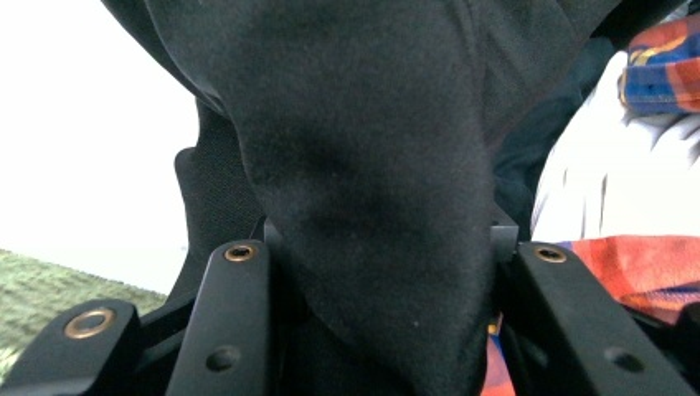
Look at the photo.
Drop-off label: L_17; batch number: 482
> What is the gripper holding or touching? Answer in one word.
Fabric
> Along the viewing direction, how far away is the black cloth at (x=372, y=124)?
6.3 cm
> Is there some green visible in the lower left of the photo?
Yes, there is.
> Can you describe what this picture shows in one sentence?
A close-up view of black fabric between the dark jaws of a gripper, with white and colorful patterned cloth on the right and a green textured surface at the lower left.
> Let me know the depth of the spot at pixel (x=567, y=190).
32.1 cm
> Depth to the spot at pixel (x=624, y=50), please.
38.0 cm
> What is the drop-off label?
It's L_17.
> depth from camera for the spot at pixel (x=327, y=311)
7.3 cm
